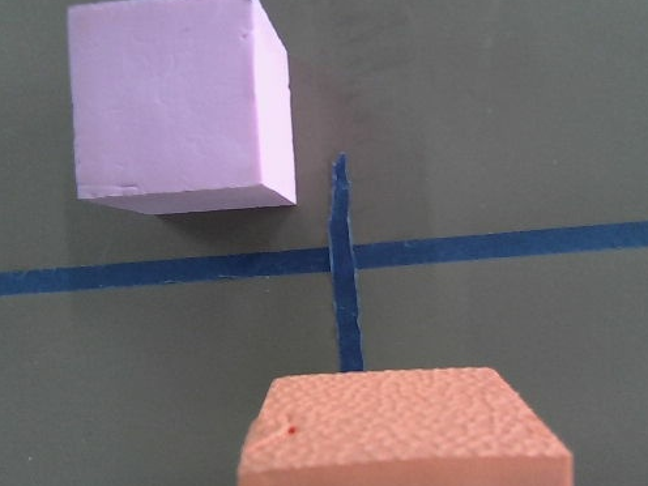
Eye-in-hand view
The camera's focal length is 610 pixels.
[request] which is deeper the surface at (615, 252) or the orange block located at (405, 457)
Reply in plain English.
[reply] Seen from the camera, of the surface at (615, 252) and the orange block located at (405, 457) the further one is the surface at (615, 252).
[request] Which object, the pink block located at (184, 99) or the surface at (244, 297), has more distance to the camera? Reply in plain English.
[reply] Between the pink block located at (184, 99) and the surface at (244, 297), the more distant from the lens is the surface at (244, 297).
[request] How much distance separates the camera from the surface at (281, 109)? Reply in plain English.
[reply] From the viewpoint of this photo, the surface at (281, 109) is 22.9 cm away.
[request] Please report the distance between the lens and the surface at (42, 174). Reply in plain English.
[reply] The range from the camera to the surface at (42, 174) is 25.8 cm.
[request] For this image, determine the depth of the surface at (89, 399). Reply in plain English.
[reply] Relative to the camera, the surface at (89, 399) sits at a depth of 25.1 cm.
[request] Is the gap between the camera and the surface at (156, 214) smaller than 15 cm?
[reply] Nope.
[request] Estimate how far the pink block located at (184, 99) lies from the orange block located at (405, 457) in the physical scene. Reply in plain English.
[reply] The distance separating the orange block located at (405, 457) and the pink block located at (184, 99) is roughly 13.4 cm.
